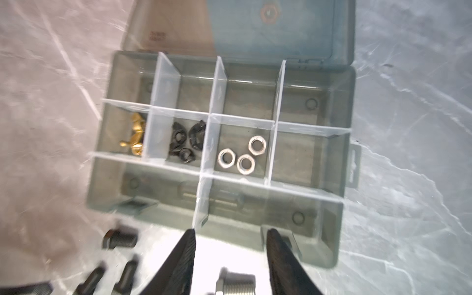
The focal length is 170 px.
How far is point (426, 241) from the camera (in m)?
0.192
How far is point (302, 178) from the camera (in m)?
0.216
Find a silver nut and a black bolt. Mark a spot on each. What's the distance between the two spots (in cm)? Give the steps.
Silver nut: at (256, 138), depth ≈ 21.8 cm
Black bolt: at (115, 239), depth ≈ 23.4 cm
Gap across the image ≈ 23.7 cm
Depth gap = 23.4 - 21.8 = 1.6 cm
Total distance = sqrt(gap across the image^2 + depth gap^2) = sqrt(23.7^2 + 1.6^2) = 23.8 cm
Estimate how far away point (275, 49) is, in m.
0.236
